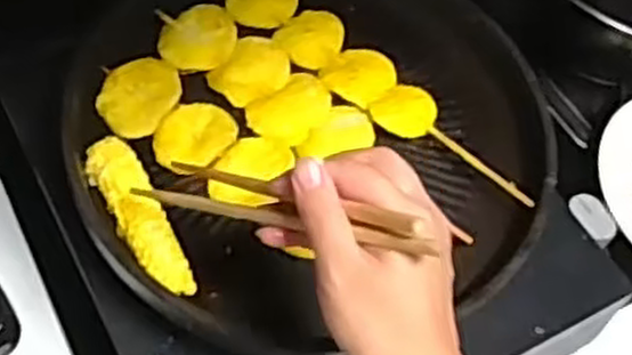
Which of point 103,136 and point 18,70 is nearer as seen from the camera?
point 103,136

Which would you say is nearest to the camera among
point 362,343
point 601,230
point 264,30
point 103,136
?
point 362,343

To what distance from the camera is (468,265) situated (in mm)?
601

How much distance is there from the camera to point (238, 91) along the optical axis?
0.623 m

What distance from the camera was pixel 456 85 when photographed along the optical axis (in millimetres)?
658

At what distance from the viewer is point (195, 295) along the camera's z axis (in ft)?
1.802

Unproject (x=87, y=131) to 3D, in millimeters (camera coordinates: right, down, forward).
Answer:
(-158, -31, 591)

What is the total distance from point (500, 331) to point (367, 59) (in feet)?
0.708

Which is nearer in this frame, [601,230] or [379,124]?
[379,124]

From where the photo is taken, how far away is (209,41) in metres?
0.643

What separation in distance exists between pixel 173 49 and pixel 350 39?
13.9 cm

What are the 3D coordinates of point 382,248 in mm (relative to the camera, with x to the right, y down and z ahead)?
(30, 32, 401)

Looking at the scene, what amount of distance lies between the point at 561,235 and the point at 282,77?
0.759 feet

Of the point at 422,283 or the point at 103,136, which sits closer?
the point at 422,283

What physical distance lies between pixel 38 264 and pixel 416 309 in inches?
15.76

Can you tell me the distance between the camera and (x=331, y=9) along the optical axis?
693 millimetres

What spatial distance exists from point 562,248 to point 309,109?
208 mm

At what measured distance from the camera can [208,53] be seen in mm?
639

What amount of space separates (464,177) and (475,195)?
0.047 feet

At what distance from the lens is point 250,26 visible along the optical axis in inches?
25.83

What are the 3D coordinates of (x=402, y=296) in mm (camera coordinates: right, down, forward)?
(38, 52, 393)

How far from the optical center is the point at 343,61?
2.133ft

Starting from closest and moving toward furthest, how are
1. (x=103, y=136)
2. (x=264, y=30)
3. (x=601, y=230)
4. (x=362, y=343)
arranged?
(x=362, y=343) → (x=103, y=136) → (x=264, y=30) → (x=601, y=230)
